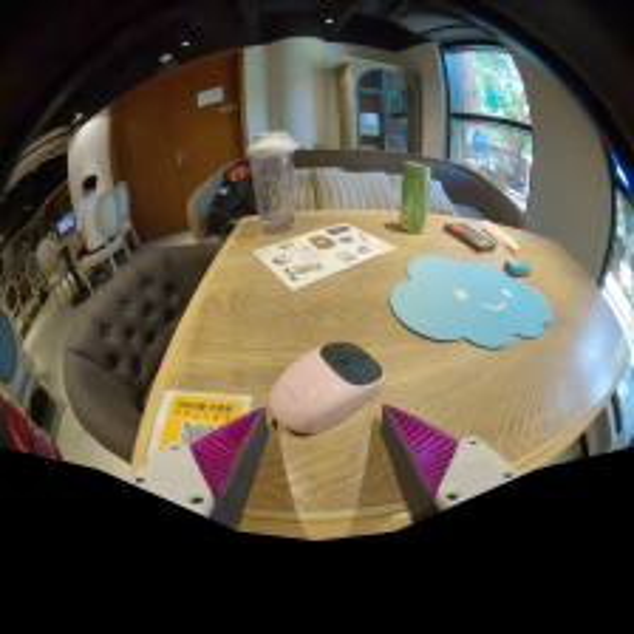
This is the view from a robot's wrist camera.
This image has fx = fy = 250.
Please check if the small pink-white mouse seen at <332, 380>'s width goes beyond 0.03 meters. Yes.
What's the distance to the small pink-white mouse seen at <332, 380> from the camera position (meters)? The small pink-white mouse seen at <332, 380> sits about 0.19 meters away.
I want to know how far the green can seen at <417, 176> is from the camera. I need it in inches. Close to 16 inches.
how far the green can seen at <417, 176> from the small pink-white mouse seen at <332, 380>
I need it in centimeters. I get 42 centimeters.
